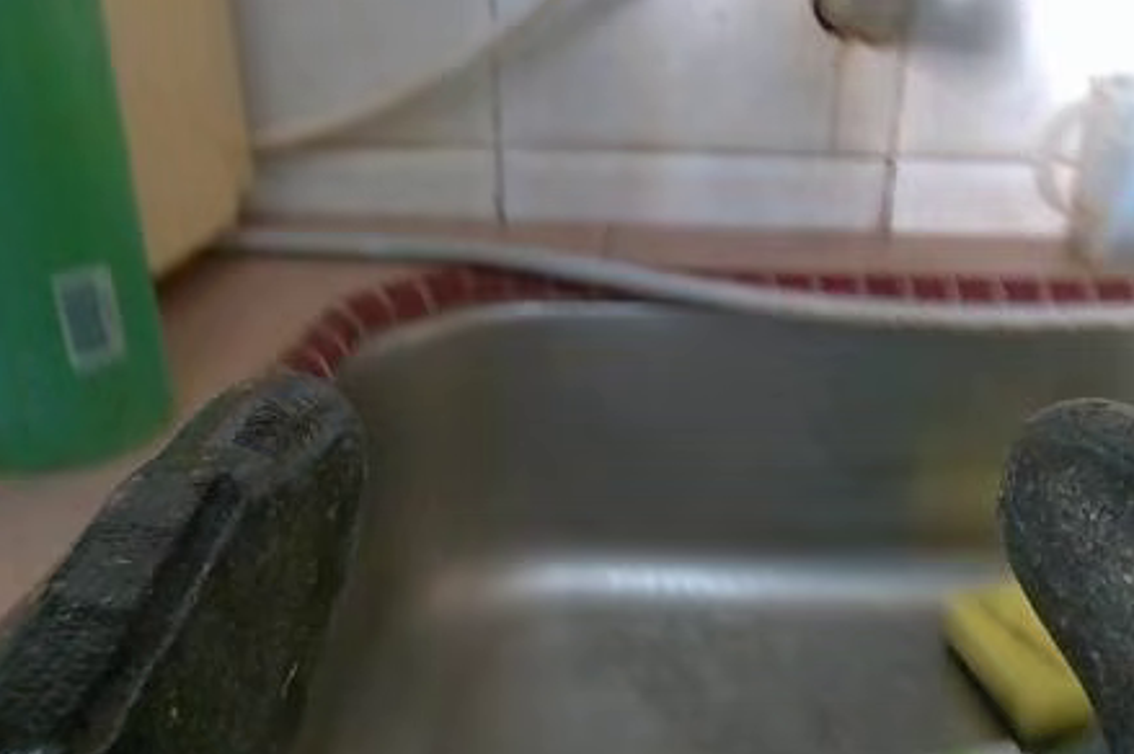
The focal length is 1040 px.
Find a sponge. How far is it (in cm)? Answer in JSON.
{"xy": [995, 628], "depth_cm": 43.7}
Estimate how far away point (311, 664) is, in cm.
9.2
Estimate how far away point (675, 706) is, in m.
0.43
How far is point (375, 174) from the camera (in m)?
0.52
